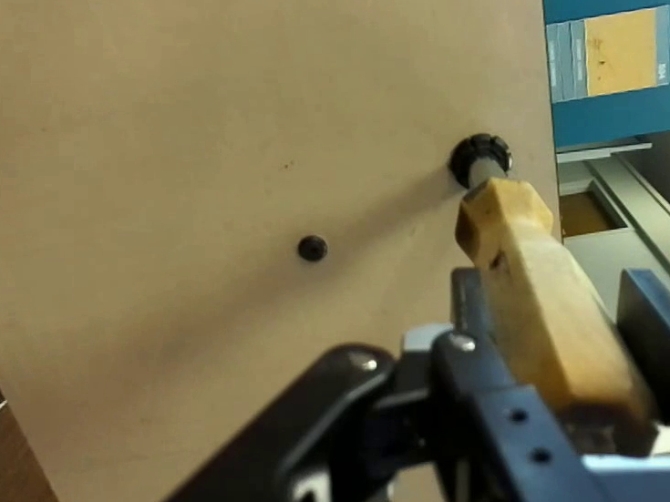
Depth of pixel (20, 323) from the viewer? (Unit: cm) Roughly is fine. 35 cm
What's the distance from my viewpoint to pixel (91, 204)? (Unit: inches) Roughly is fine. 12 in
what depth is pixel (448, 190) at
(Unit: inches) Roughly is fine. 12 in
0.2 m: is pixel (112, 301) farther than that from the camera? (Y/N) Y
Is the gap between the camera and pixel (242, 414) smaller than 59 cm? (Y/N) Y
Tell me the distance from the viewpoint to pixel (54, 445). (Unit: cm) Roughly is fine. 38 cm
